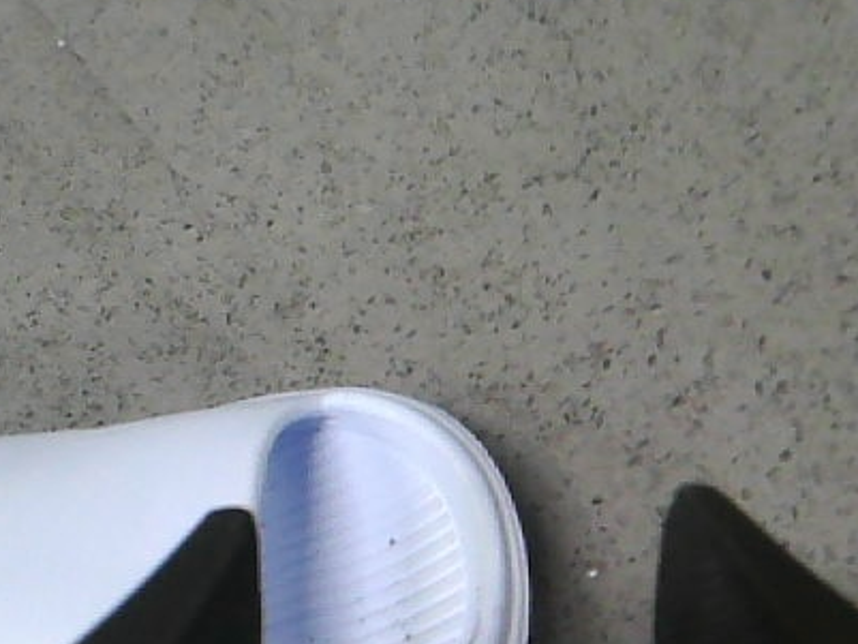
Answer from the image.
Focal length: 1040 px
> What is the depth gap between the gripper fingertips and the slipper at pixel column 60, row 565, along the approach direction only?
7.5 cm
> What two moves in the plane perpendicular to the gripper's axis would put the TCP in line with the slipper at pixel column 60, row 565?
left: 7.8 cm; down: 5.2 cm
